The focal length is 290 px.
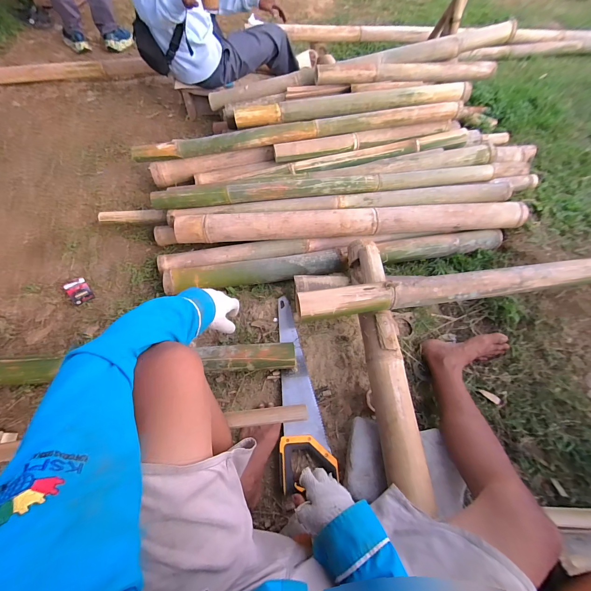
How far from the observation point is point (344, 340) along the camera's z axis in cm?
89.2

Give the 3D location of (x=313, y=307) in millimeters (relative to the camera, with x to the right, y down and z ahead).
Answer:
(44, 30, 709)

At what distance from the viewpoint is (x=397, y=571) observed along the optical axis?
0.413 metres

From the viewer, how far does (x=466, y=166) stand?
1081mm

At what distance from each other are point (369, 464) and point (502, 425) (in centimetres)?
40.4

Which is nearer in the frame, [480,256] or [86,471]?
[86,471]

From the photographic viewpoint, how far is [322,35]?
196.2cm

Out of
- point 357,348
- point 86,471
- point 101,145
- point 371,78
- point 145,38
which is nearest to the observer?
point 86,471

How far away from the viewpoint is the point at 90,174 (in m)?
1.358

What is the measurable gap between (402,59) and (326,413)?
1.392 metres

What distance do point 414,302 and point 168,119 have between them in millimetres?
1708

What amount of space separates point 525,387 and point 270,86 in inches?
56.93

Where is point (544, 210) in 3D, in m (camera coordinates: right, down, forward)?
(1.025, -0.351, 1.206)

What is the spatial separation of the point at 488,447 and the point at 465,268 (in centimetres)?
70.4

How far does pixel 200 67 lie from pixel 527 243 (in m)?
1.641

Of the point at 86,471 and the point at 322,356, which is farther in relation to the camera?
the point at 322,356

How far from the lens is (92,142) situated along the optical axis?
150.3cm

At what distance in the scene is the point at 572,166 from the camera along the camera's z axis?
1.414 metres

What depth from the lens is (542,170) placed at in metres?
1.415

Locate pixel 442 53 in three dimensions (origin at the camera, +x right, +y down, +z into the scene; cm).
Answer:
(61.6, -101.4, 122.8)

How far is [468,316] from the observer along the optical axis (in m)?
0.965

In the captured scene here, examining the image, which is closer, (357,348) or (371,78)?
(357,348)

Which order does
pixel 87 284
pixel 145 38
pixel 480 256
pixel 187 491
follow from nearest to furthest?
pixel 187 491 < pixel 87 284 < pixel 480 256 < pixel 145 38
